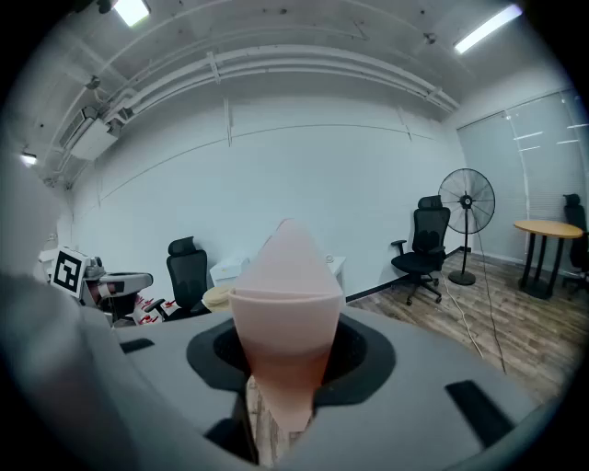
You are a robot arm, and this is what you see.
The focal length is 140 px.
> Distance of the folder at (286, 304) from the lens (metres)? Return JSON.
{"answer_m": 0.06}
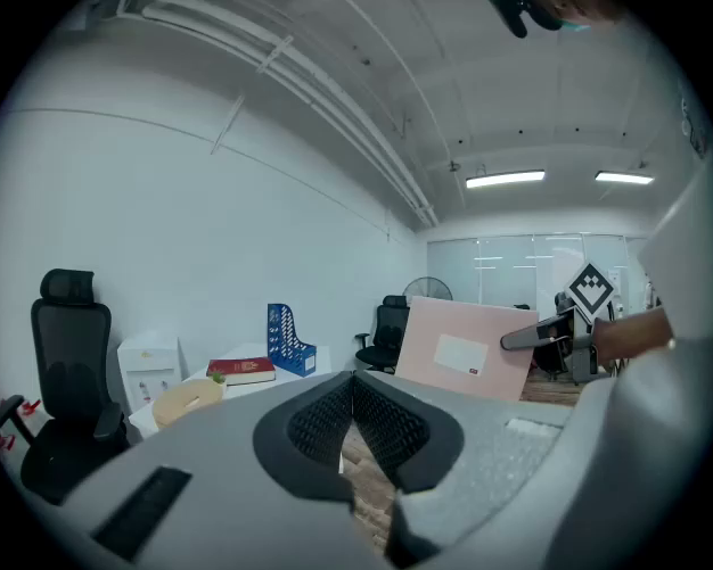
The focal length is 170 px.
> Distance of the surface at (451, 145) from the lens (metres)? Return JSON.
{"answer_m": 2.32}
